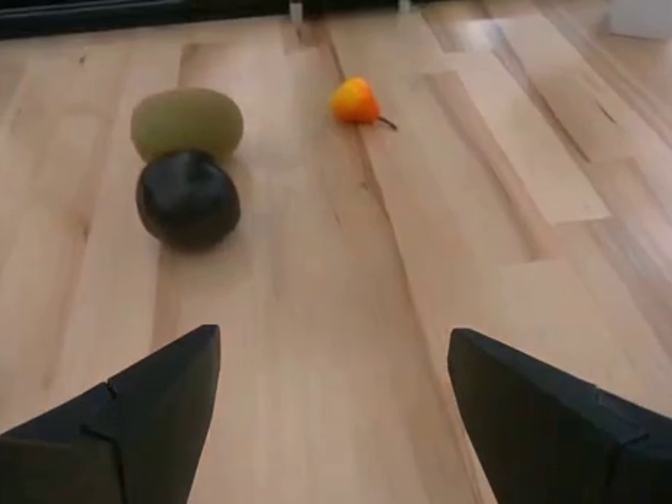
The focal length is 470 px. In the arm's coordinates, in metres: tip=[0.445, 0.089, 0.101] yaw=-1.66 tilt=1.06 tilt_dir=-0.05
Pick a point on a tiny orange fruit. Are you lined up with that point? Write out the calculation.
Tiny orange fruit: at (355, 100)
Where the gripper would land if it went straight down: (340, 483)
Offset right in the picture ≈ 0.022 m
Offset up in the picture ≈ 0.247 m
Picture right, in the arm's axes = (cos(yaw), sin(yaw)) = (cos(-1.66), sin(-1.66)) = (-0.089, -0.996)
Picture up, in the arm's axes = (-sin(yaw), cos(yaw)) = (0.996, -0.089)
Move = offset right * picture right + offset up * picture up = 0.022 * (-0.089, -0.996) + 0.247 * (0.996, -0.089) = (0.244, -0.044) m
New position = tip + move = (0.445, 0.089) + (0.244, -0.044) = (0.689, 0.045) m
Distance to move = sqrt(0.244^2 + (-0.044)^2) = 0.248 m
Lined up (within 0.02 m)? 0.248 >= 0.02, so no
